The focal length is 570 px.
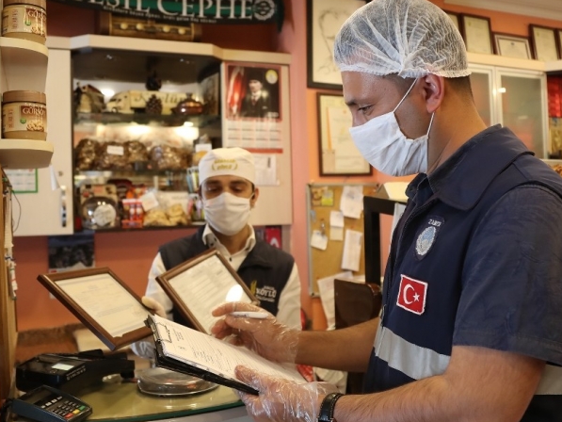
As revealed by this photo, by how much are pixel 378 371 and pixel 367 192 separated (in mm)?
2684

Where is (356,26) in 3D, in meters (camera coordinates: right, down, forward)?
(0.18, -0.44, 1.39)

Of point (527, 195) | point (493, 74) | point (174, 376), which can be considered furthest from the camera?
point (493, 74)

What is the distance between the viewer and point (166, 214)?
3612mm

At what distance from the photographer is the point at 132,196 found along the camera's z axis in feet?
11.7

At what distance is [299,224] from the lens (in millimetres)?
3883

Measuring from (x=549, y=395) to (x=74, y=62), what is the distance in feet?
10.7

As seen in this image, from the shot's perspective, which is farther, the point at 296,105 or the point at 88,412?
the point at 296,105

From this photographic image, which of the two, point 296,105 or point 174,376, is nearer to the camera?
point 174,376

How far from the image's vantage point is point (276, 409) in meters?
1.31

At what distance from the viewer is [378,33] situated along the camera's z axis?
4.35 ft

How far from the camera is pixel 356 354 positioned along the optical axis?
1689 mm

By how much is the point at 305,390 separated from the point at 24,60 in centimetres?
134

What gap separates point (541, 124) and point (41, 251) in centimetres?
371

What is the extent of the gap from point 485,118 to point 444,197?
128 inches

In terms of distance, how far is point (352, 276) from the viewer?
3918mm

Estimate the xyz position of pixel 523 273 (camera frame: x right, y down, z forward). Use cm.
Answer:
(40, 10, 96)

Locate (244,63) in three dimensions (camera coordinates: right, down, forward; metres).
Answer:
(-0.24, -0.98, 3.80)

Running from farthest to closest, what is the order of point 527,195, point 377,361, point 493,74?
point 493,74 > point 377,361 > point 527,195

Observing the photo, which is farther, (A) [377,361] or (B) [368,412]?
(A) [377,361]

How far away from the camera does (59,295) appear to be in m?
1.58

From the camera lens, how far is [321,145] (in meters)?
3.81

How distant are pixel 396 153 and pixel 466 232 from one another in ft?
1.04
